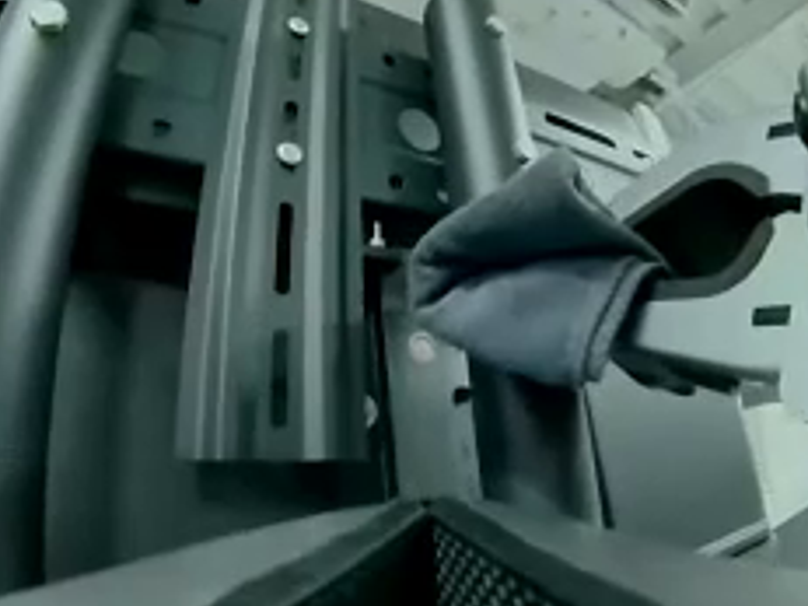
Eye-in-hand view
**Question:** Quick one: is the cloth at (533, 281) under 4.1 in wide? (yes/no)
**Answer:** yes

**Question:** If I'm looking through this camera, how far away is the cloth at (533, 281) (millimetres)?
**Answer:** 172

